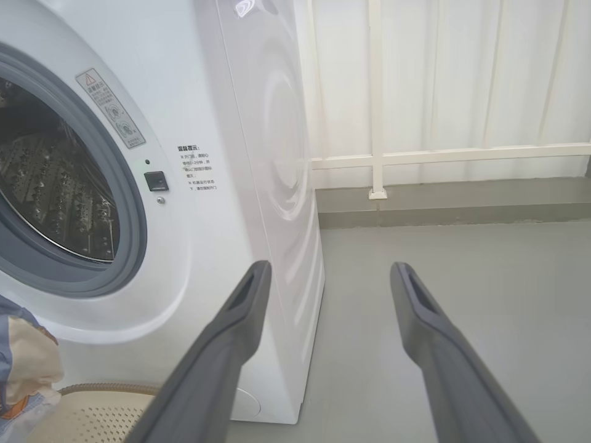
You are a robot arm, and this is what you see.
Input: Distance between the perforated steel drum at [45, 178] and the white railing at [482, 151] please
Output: Roughly 130.0 cm.
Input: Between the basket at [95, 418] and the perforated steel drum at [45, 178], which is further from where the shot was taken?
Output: The perforated steel drum.
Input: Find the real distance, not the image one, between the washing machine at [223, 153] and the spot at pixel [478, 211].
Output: Roughly 105.9 cm.
